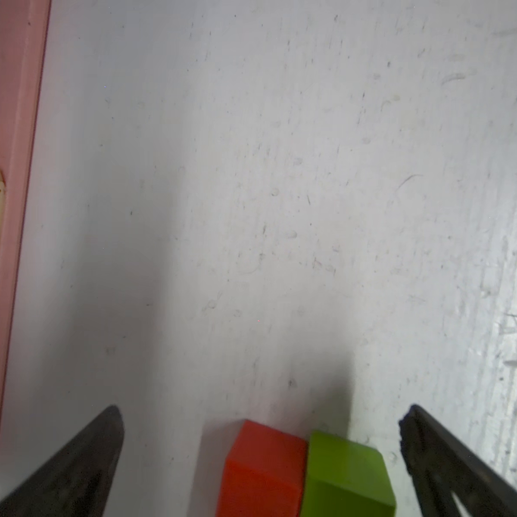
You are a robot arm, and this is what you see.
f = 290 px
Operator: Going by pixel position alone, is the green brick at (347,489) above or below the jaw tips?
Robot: below
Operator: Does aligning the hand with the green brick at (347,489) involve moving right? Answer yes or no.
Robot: yes
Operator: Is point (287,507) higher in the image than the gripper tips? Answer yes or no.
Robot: no
